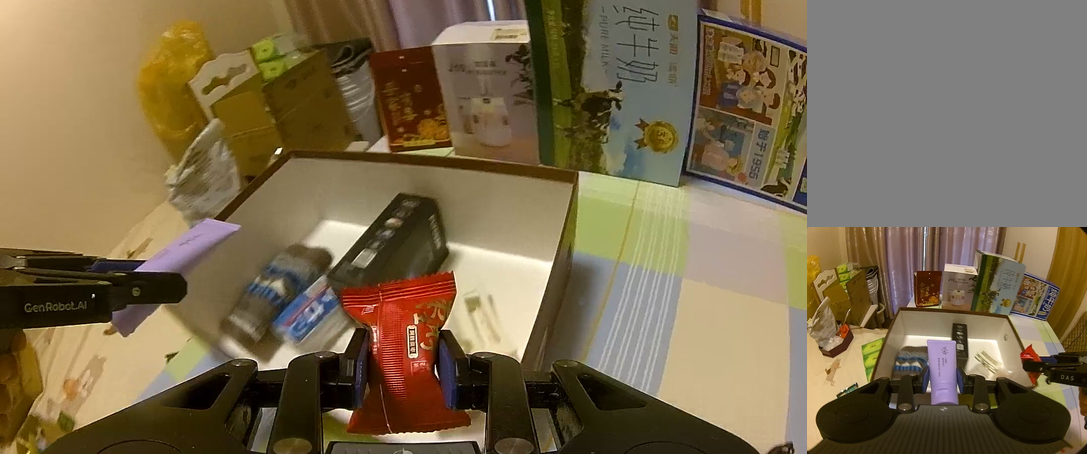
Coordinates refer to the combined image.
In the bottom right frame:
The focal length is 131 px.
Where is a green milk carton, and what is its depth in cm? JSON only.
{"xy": [997, 283], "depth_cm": 47.7}
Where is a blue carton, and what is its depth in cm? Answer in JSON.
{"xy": [1036, 296], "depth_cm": 52.6}
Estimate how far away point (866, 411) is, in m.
0.050
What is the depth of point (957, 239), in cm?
105.3
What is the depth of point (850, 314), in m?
0.825
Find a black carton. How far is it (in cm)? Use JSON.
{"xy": [959, 340], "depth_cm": 34.3}
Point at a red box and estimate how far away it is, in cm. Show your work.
Position in the image: (928, 288)
Edges: (913, 289), (940, 289)
Size in the image = 940 - 913 = 27 px
Actual size ~ 11.1 cm
Distance = focal length * actual size / size in the image = 131 * 11.1 / 27 = 53.9 cm
